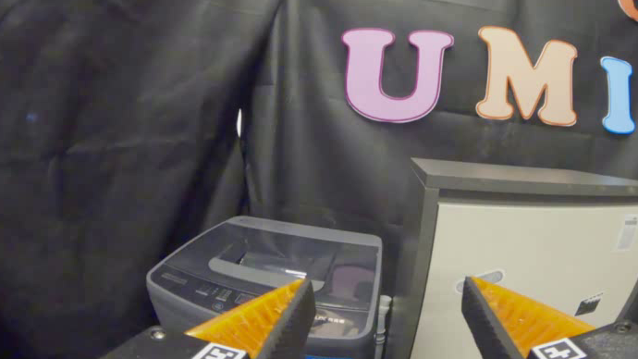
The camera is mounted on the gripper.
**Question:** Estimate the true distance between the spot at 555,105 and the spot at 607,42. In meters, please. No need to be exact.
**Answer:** 0.35 m.

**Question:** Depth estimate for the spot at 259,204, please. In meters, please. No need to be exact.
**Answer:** 0.86 m.

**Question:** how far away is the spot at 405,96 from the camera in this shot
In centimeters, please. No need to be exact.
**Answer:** 71 cm.

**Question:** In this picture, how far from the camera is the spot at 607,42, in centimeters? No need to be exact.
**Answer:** 49 cm.

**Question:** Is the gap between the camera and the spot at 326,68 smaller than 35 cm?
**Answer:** Nope.

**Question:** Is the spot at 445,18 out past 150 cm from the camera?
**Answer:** Nope.

